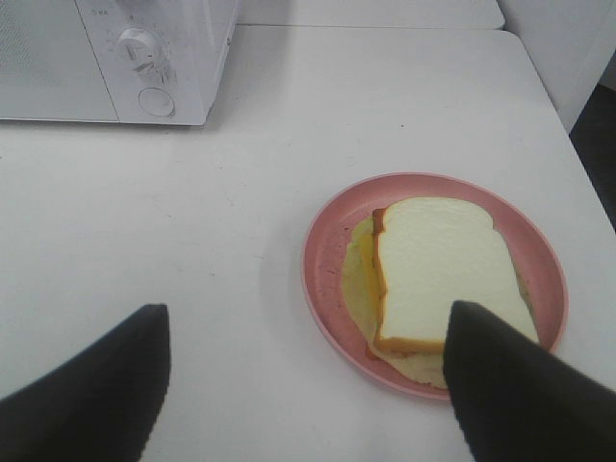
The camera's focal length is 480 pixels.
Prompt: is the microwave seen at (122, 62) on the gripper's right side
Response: No

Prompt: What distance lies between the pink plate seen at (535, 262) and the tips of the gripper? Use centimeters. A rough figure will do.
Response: Roughly 34 centimeters

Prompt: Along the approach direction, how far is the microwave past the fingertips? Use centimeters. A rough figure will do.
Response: Roughly 37 centimeters

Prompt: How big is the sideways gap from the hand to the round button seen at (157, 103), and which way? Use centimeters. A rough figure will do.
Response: 15 centimeters to the left

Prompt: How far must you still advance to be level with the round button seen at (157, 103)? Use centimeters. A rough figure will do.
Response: Roughly 41 centimeters

